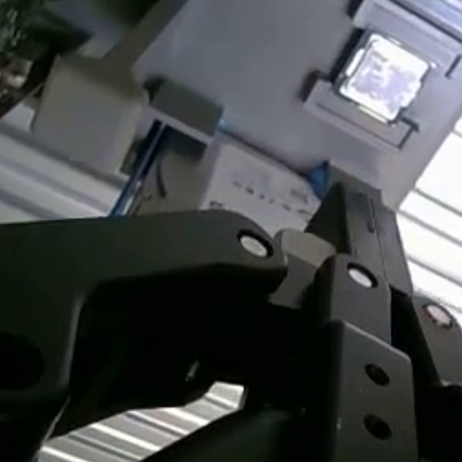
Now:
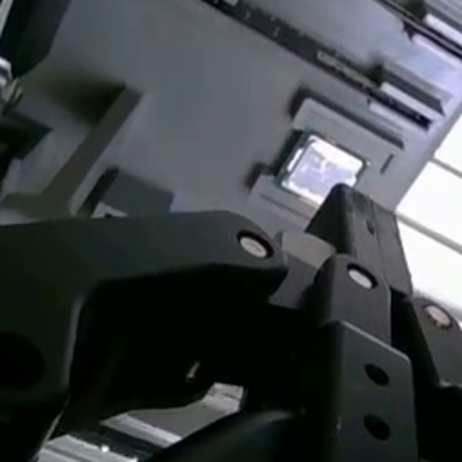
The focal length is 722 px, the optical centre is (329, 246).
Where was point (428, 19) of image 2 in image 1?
out of view
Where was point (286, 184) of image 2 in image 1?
[345, 90]
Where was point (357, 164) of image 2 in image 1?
[422, 67]
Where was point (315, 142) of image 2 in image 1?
[377, 42]
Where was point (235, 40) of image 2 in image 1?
out of view
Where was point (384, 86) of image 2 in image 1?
out of view
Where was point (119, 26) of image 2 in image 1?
out of view
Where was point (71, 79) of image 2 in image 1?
out of view
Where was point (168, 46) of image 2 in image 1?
out of view
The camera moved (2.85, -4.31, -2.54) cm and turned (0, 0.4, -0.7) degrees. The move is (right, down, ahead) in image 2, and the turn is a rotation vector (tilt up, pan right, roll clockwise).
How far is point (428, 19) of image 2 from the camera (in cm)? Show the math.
Same point in image 1: out of view, so can't triangulate
Depth by eye ≈ 32.7 cm
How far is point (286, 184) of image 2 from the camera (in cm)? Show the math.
Same point in image 1: (345, 90)
Lens distortion: small
With the camera's turn undone = (345, 90) rotated by (0, -0.4, 0.7) degrees = (342, 90)
Parallax in y = 90 − 184 = -94 px
Pixels from centre = 90 − 246 = -156 px
Depth = (focal length × move down − pixels from centre × move ahead) ÷ parallax = (722 × (-4.31) − (-156) × (-2.54)) ÷ (-94) = (-3111.82 − 396.24) ÷ (-94) = -3508.06 ÷ (-94) = 37.3 cm
